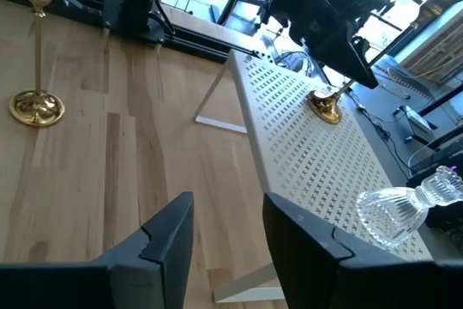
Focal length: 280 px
1. Distance from the end of the fingers to the gold candle stick holder near (36, 106), please. Tell me briefly.
Approximately 0.379 meters.
